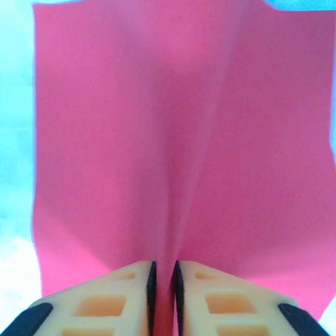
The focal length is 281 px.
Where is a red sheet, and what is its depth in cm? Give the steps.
Position in the image: (186, 137)
Edges: (36, 165), (334, 165)
Apparent size = 334 - 36 = 298 px
Actual size: about 13.7 cm
Distance = focal length * actual size / apparent size = 281 * 13.7 / 298 = 12.9 cm
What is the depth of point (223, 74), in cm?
12.1
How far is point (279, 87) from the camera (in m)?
0.120
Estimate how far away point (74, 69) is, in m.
0.126
